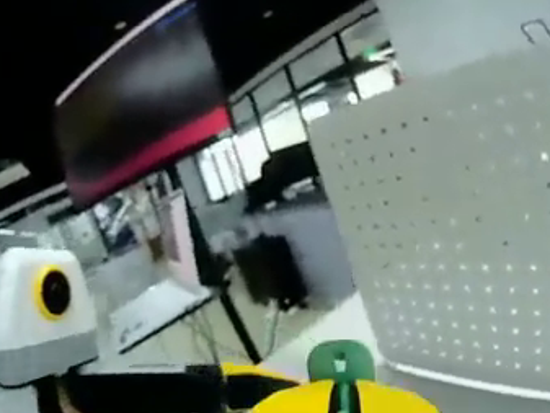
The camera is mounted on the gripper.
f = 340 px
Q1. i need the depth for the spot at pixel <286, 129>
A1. Around 198.0 inches.

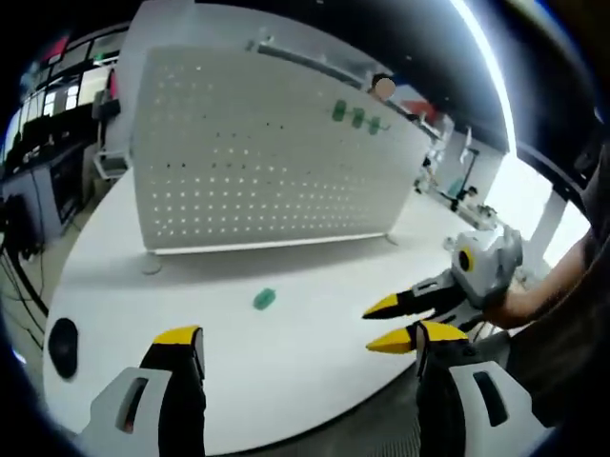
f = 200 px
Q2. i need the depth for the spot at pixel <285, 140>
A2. Around 12.8 inches.

